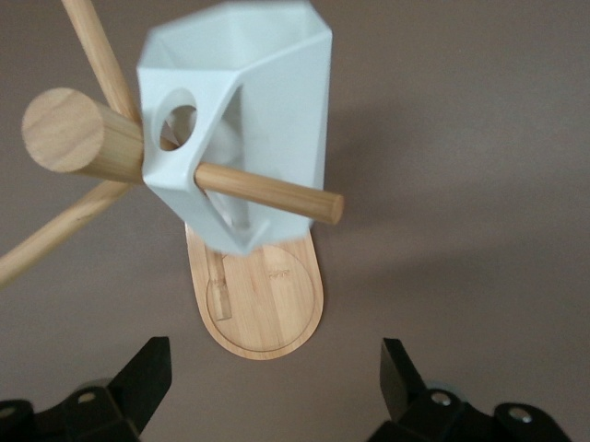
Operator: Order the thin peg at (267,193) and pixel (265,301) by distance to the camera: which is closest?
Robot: thin peg at (267,193)
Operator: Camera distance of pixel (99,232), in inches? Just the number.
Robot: 15.8
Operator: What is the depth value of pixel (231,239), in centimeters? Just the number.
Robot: 16.2
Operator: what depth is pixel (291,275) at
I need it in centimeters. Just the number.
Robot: 38.9
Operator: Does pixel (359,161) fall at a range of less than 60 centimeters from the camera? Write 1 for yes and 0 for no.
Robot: 1
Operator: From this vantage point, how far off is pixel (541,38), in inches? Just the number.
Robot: 15.0
